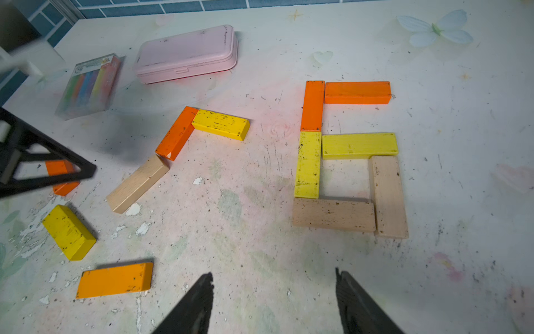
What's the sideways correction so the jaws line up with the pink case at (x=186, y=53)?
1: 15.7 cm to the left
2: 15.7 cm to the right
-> 1
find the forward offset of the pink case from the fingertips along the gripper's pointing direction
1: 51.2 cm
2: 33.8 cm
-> 2
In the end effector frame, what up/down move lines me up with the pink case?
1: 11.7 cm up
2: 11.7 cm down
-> 1
